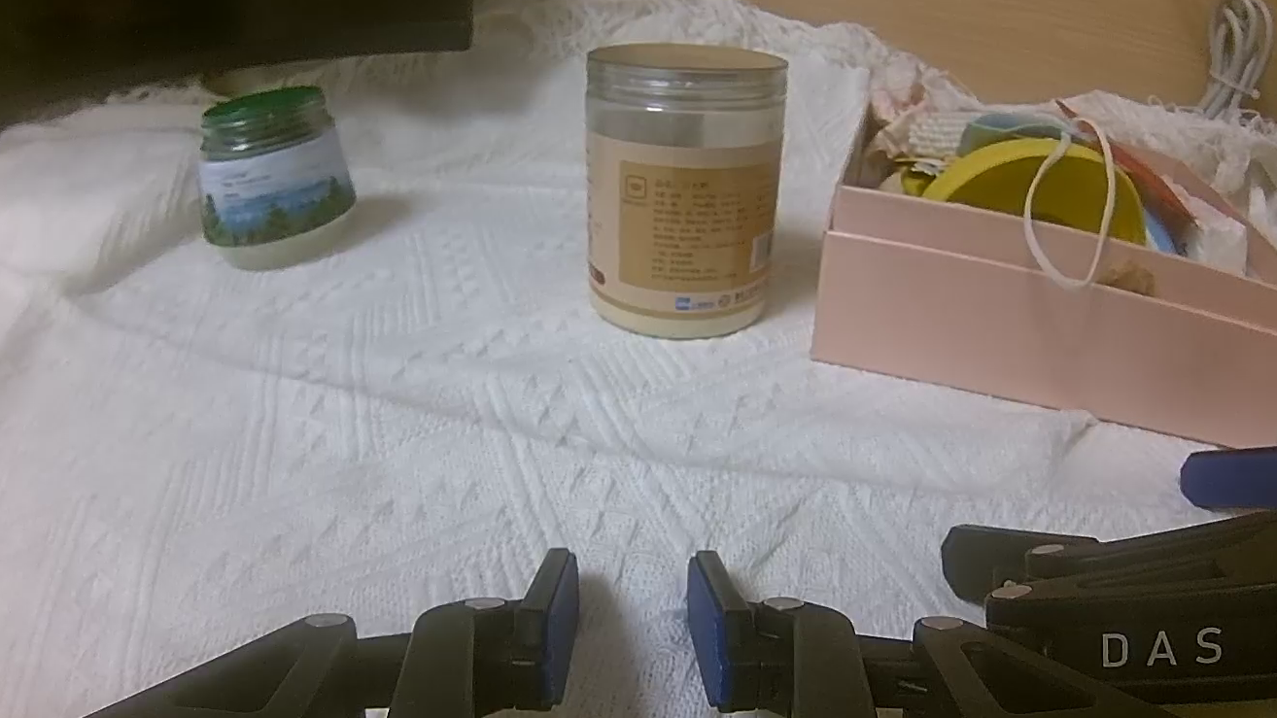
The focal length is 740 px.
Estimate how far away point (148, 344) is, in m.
0.265
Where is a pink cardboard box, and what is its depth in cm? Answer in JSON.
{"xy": [928, 290], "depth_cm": 22.8}
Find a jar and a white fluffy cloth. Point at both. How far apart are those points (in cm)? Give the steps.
Jar: at (685, 123), depth ~ 23.4 cm
White fluffy cloth: at (123, 453), depth ~ 21.6 cm
Gap across the image ~ 22.9 cm
Depth gap = 23.4 - 21.6 = 1.8 cm
Distance = sqrt(gap across the image**2 + depth gap**2) = sqrt(22.9**2 + 1.8**2) = 23.0 cm
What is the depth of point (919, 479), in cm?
21.8
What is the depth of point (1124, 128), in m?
0.356
